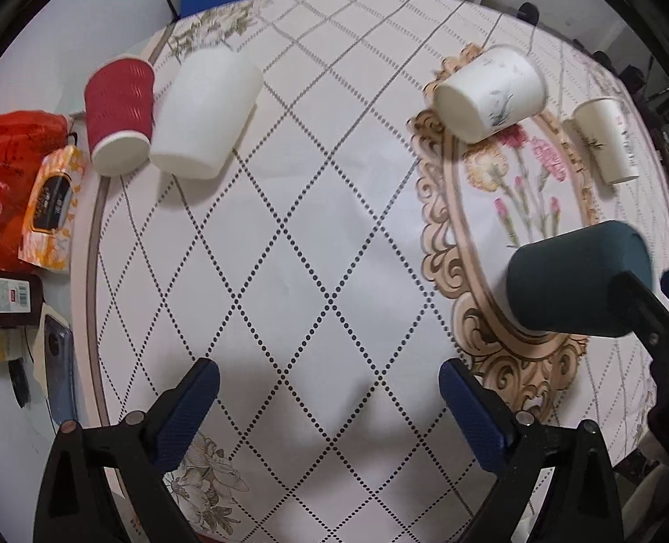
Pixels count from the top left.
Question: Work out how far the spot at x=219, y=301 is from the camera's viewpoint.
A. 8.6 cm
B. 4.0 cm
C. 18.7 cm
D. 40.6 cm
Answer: C

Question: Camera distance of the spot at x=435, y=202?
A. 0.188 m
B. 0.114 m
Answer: A

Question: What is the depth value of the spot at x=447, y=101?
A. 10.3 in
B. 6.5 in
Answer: B

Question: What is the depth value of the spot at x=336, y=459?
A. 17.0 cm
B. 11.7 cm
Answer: A

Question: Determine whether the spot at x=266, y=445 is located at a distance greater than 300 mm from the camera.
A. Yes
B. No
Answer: B

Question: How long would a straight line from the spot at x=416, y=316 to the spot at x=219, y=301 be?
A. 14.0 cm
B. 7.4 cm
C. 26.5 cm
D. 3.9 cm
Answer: A

